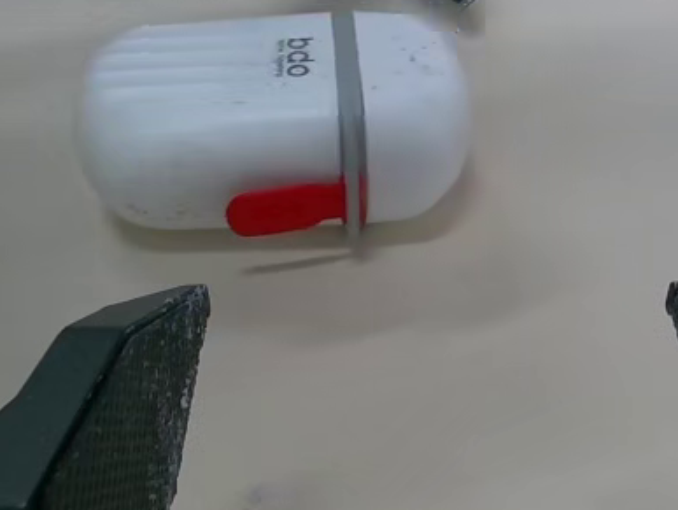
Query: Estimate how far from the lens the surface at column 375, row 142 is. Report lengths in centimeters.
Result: 17.4 centimeters
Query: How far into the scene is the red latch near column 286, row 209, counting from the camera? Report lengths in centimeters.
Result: 17.9 centimeters
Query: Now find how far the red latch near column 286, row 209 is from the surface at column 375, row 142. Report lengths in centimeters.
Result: 2.9 centimeters
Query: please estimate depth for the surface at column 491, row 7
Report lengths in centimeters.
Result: 28.2 centimeters
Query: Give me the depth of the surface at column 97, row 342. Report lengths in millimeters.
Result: 74 millimeters
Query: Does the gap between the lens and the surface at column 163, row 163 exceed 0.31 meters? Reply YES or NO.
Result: NO
